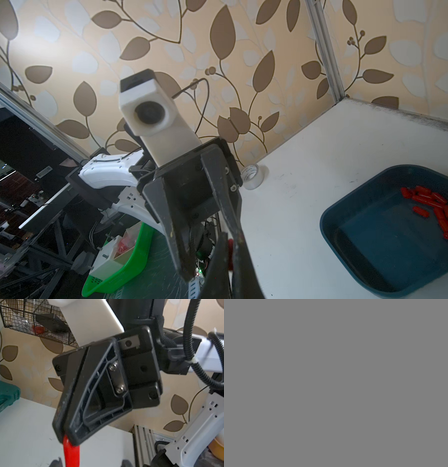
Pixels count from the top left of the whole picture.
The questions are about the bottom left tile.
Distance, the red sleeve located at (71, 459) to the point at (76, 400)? 3.6 cm
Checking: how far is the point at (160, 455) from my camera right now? 49.8 cm
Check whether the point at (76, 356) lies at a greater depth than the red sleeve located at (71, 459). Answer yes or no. yes
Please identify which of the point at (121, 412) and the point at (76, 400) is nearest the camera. the point at (76, 400)
